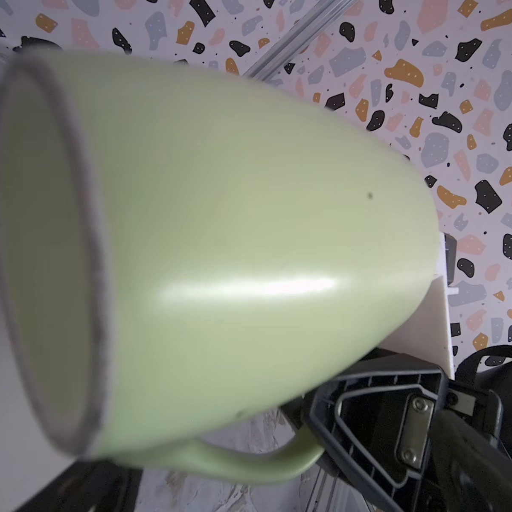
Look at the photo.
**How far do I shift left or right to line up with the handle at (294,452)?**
1 mm right.

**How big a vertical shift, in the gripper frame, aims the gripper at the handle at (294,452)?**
11 mm down.

